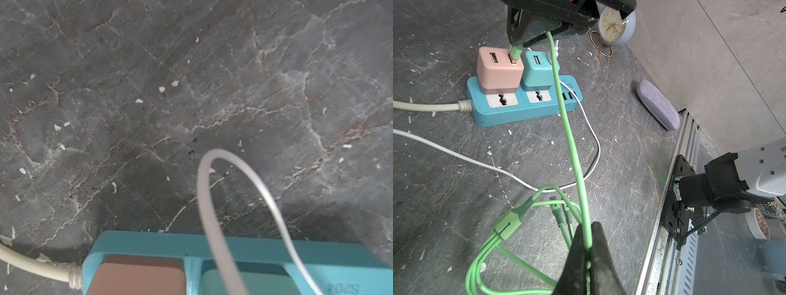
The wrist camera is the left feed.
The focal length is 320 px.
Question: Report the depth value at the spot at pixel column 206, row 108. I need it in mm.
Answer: The spot at pixel column 206, row 108 sits about 178mm away.

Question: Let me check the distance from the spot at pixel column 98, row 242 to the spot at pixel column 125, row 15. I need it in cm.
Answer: About 11.1cm.

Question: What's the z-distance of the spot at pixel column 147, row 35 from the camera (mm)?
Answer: About 174mm.

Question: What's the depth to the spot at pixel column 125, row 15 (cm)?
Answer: It's roughly 17.2cm from the lens.

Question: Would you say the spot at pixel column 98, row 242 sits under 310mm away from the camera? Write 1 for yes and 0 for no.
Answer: 1

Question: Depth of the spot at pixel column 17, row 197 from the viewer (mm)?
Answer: Looks like 175mm.

